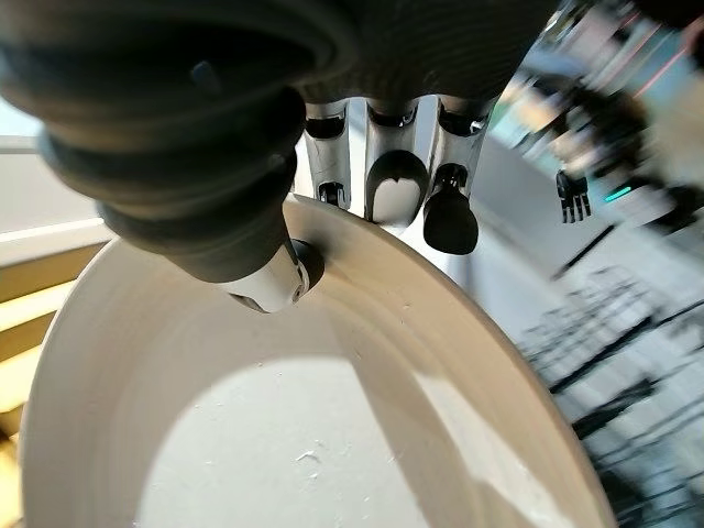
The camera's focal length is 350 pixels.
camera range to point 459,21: 2.5 inches.
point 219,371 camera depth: 6.6 inches.
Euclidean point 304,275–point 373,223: 1.1 inches.
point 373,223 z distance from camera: 4.5 inches.
